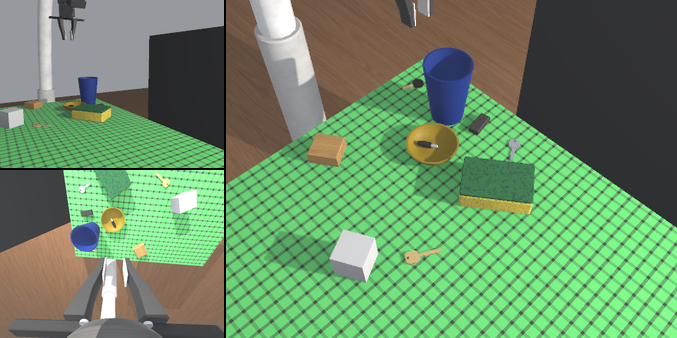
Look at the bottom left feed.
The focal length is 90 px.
Query: How far is the spot at pixel (54, 198) from me, looking through this camera?
[A] 3681 millimetres
[B] 1674 millimetres
[C] 761 millimetres
Result: C
Query: What's the camera's distance to the key seen at (83, 188)?
[A] 290 millimetres
[B] 152 millimetres
[C] 552 millimetres
Result: A
Query: From this vantage point, how far off is the sponge seen at (113, 181)?
[A] 49 millimetres
[B] 254 millimetres
[C] 146 millimetres
[D] 84 millimetres
Result: B
Query: What's the distance from my viewpoint to the cup seen at (85, 236)?
[A] 183 millimetres
[B] 1164 millimetres
[C] 339 millimetres
[D] 628 millimetres
Result: C
Query: I need to know: is the block seen at (86, 213) nearer the camera than the spot at pixel (0, 264) is?
[A] Yes
[B] No
Result: A
Query: How much distance separates the camera from the plug seen at (113, 223)?
[A] 649 millimetres
[B] 328 millimetres
[C] 2538 millimetres
[D] 1283 millimetres
Result: B
Query: Along the viewing direction, how far away is the spot at pixel (15, 170)?
[A] 919 millimetres
[B] 1847 millimetres
[C] 227 millimetres
[D] 457 millimetres
Result: D
